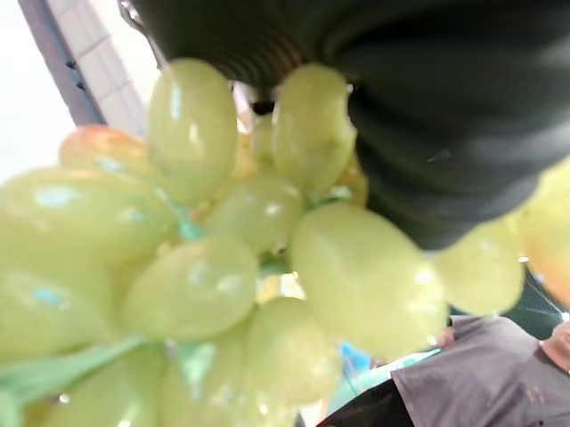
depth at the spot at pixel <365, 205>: 77 mm
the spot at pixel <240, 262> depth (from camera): 75 mm
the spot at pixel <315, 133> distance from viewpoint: 78 mm
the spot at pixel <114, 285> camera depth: 72 mm
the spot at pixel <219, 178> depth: 77 mm
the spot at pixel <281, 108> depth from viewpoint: 78 mm
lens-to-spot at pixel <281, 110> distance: 79 mm
